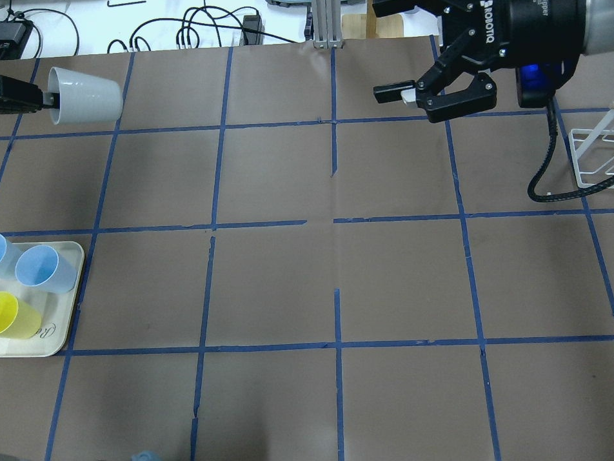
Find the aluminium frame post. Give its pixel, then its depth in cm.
(326, 10), 96.9 cm
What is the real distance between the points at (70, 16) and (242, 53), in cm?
59.4
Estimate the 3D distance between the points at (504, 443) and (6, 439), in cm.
81.4
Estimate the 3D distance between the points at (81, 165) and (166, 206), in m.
0.231
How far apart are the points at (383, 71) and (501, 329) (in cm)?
61.6
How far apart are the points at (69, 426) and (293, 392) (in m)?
0.378
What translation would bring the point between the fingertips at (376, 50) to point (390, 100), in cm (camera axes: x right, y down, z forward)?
1.0, 5.3, -2.1
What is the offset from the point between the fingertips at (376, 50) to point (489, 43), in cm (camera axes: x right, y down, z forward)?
9.0, 1.3, -4.9
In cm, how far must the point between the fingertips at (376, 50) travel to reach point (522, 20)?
12.9
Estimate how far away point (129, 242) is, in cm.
89.0
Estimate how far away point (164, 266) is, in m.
0.865
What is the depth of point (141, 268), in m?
0.864
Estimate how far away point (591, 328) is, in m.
0.773
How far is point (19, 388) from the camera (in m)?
0.785
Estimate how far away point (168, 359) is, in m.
0.793
